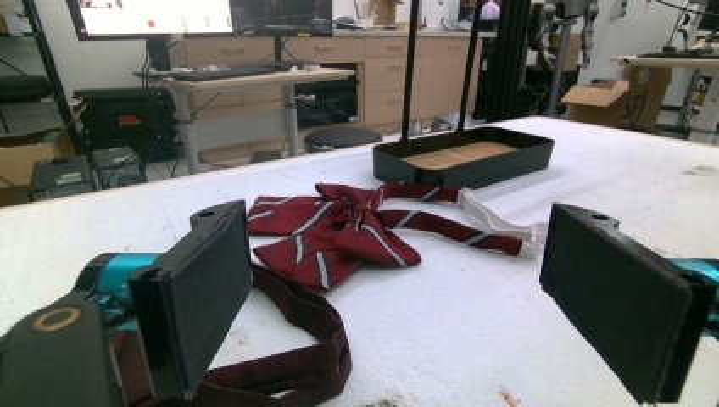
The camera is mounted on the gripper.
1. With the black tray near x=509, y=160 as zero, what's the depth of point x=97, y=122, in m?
1.92m
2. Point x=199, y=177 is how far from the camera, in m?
0.40m
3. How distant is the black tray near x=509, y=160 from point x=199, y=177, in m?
0.33m
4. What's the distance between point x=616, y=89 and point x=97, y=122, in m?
3.08m
